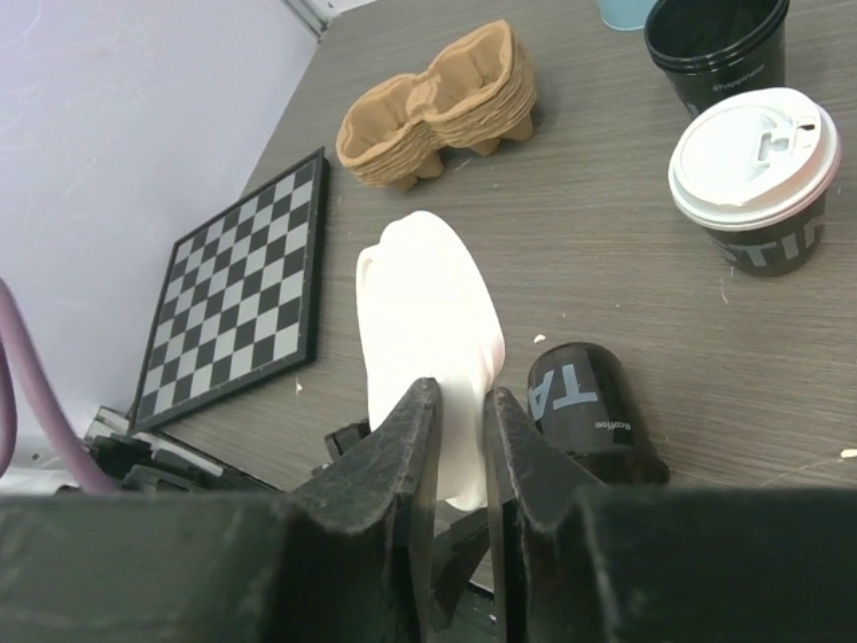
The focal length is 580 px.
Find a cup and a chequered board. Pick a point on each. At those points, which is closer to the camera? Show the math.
Cup: pixel (699, 30), depth ≈ 41.7 cm
Chequered board: pixel (233, 320), depth ≈ 69.5 cm
Depths: 41.7 < 69.5
Closer to the camera: cup
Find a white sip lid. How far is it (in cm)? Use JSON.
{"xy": [754, 161], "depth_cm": 31.8}
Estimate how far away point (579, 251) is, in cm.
48.7
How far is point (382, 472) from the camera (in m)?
0.088
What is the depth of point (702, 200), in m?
0.329
